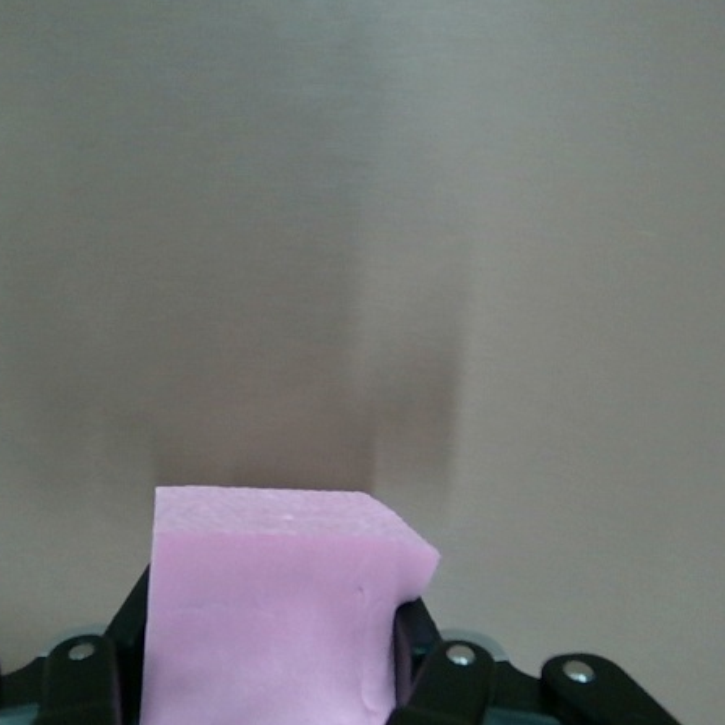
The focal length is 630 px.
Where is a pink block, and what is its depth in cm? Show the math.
Location: (278, 586)
Endpoints: (150, 620), (389, 638)
Span in pixels = √((389 − 150)² + (638 − 620)²) = 240 px
Physical span ≈ 4.9 cm
Distance from the camera = focal length × physical span / span in pixels = 630 × 4.9 / 240 = 12.9 cm
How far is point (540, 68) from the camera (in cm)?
18.6
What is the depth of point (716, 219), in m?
0.192
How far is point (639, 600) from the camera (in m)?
0.198
